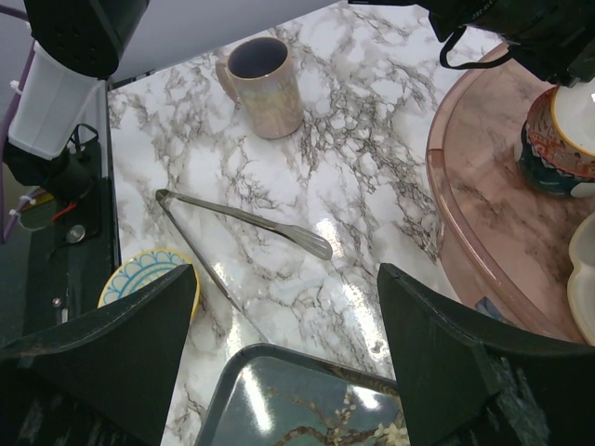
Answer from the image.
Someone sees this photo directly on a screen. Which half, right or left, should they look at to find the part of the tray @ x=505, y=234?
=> right
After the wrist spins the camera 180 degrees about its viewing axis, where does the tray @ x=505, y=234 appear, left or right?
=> left
